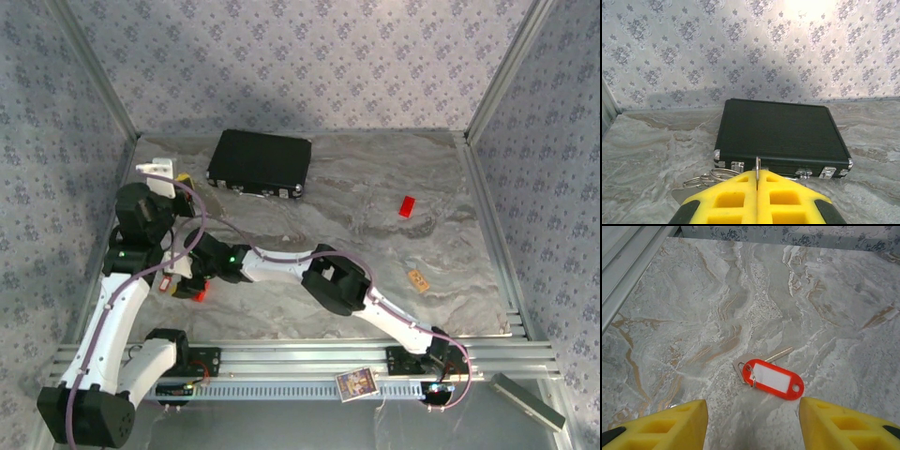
The distance separating the red-tagged key at pixel (773,379) from the fingertips is 0.05 meters.
